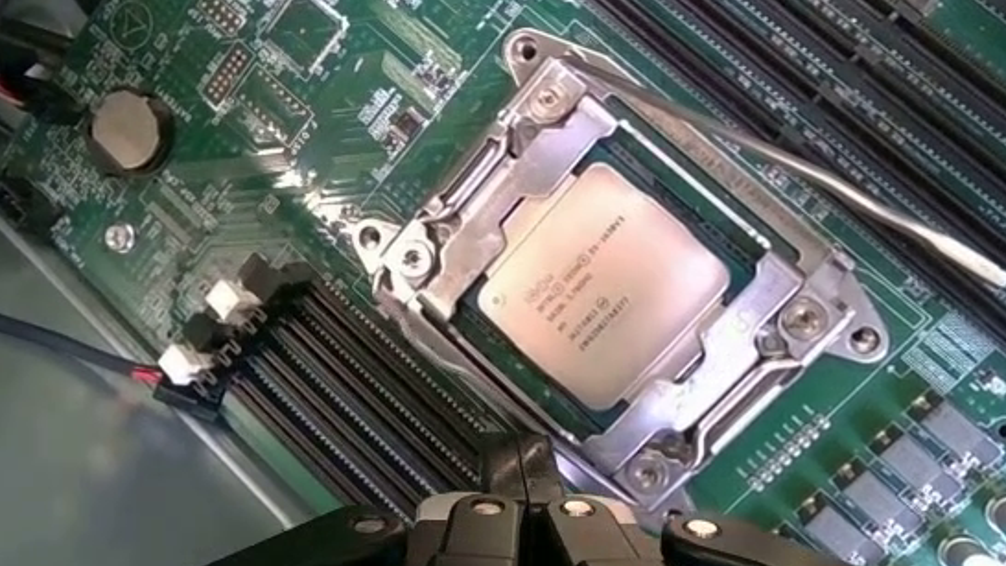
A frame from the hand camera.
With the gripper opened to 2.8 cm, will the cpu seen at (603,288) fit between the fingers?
Nope.
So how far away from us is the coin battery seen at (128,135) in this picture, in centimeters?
About 18.3 cm.
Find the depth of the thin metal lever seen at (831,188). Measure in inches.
It's roughly 5.7 in from the lens.
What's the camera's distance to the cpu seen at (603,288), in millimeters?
Roughly 154 mm.
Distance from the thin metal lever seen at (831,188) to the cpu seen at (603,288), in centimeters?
The distance is about 5.0 cm.
